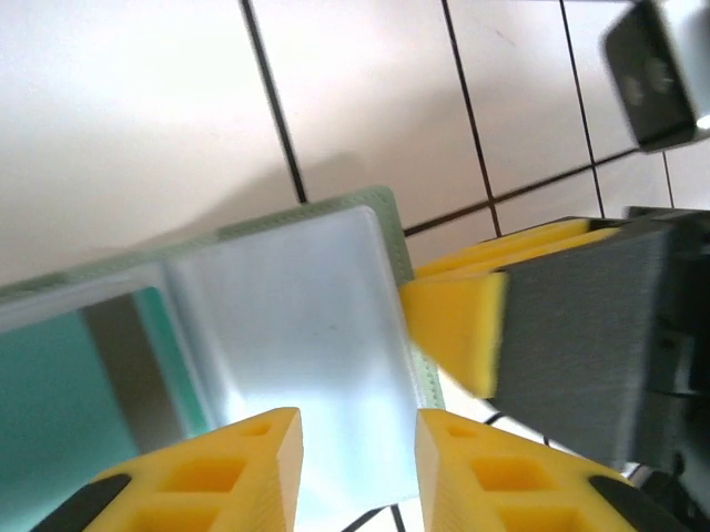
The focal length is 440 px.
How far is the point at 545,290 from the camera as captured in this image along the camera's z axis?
10.4cm

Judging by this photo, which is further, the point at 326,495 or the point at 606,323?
the point at 326,495

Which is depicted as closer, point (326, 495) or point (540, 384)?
point (540, 384)

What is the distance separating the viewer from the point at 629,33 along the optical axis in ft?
0.428

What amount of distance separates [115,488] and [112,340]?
0.058m

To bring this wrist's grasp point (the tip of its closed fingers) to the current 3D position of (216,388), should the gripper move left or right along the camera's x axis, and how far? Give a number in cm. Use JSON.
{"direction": "left", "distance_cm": 4.3}

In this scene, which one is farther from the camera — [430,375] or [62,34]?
[430,375]

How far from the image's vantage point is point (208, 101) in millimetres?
141

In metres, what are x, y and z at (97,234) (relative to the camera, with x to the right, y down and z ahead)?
(-0.072, -0.010, 0.123)

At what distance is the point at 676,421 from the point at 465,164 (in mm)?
134

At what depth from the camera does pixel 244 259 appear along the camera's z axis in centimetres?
14.3

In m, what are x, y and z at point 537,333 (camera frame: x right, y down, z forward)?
(0.045, 0.016, 0.106)

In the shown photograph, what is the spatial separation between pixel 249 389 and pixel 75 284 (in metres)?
0.059

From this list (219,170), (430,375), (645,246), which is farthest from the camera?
(430,375)

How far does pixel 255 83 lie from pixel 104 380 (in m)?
0.105

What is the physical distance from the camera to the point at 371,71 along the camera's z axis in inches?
6.96

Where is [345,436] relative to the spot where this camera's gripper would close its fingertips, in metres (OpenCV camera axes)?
(-0.004, 0.029, 0.070)

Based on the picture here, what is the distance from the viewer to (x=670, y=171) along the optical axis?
32.4 centimetres

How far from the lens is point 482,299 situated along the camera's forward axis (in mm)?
108

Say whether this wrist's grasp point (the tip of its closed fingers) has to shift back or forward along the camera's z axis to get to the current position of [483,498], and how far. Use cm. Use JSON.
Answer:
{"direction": "back", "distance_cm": 3.4}

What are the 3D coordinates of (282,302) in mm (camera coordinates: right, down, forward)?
(-24, 11, 150)

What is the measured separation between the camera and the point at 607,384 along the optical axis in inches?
4.06

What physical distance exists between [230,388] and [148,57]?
0.105 meters

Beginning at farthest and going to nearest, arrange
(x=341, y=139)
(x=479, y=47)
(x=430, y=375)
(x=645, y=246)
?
(x=479, y=47) → (x=430, y=375) → (x=341, y=139) → (x=645, y=246)

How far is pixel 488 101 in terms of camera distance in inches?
8.47

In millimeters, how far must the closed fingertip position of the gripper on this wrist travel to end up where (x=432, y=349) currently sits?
42

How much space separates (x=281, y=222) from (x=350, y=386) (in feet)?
0.217
